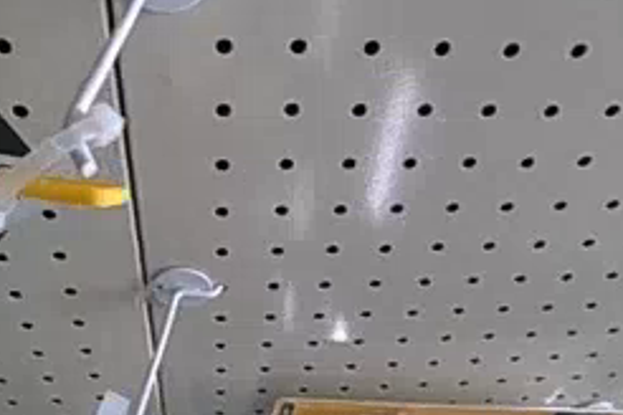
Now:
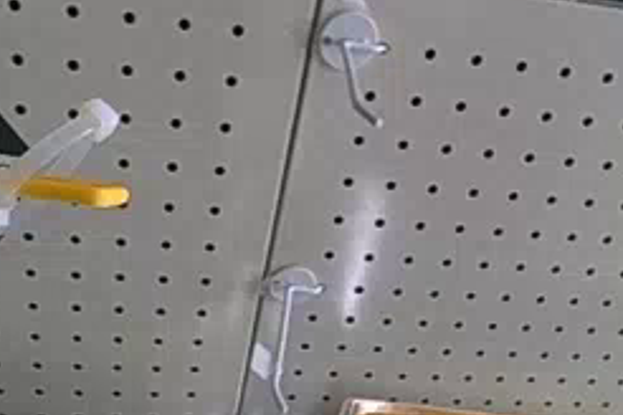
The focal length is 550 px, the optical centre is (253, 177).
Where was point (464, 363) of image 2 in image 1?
[427, 348]
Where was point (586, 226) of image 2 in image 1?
[581, 190]
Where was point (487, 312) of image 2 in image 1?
[449, 297]
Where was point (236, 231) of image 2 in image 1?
[89, 234]
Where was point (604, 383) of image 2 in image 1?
[609, 355]
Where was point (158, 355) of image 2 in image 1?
[46, 364]
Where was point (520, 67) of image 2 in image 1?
out of view
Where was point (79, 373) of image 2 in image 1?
out of view
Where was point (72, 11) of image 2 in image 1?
out of view
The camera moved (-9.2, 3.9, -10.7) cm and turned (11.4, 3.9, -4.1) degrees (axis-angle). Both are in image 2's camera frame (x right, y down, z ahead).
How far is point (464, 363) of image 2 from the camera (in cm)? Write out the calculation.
Match in image 1: (427, 348)
Lens distortion: small
Without the rotation = (427, 348) rotated by (-11.4, -3.9, 4.1) degrees = (383, 485)
Shift in y = 485 − 363 = 122 px
Pixels from centre = 485 − 177 = 308 px
Depth = (focal length × move down − pixels from centre × move ahead) ÷ shift = (550 × 3.9 − 308 × (-10.7)) ÷ 122 = (2145 − (-3295.6)) ÷ 122 = 5440.6 ÷ 122 = 44.6 cm
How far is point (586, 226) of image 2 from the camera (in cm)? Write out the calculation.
Match in image 1: (581, 190)
Lens distortion: small
Without the rotation = (581, 190) rotated by (-11.4, -3.9, 4.1) degrees = (535, 321)
Shift in y = 321 − 226 = 95 px
Pixels from centre = 321 − 177 = 144 px
Depth = (focal length × move down − pixels from centre × move ahead) ÷ shift = (550 × 3.9 − 144 × (-10.7)) ÷ 95 = (2145 − (-1540.8)) ÷ 95 = 3685.8 ÷ 95 = 38.8 cm
